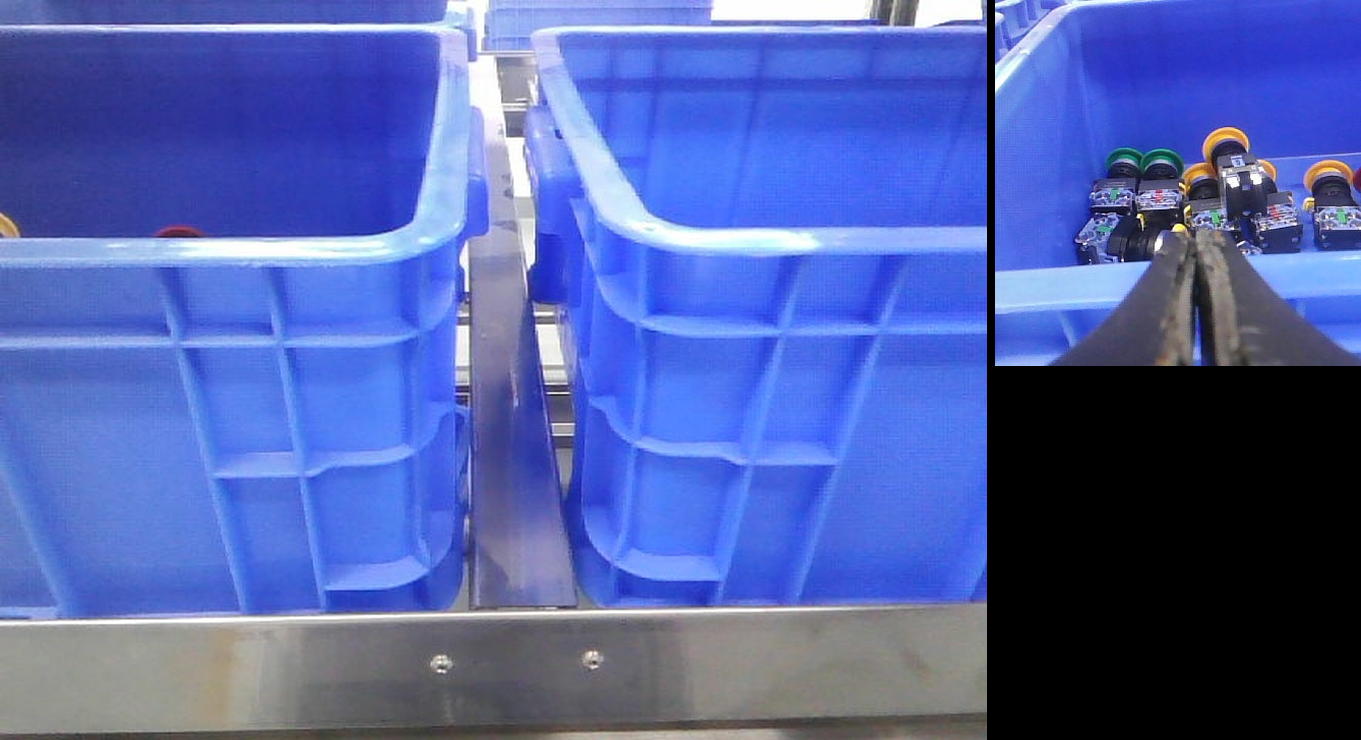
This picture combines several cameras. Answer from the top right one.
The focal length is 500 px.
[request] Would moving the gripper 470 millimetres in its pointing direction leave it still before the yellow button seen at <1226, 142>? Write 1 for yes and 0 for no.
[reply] 0
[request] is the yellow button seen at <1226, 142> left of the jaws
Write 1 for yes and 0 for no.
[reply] 0
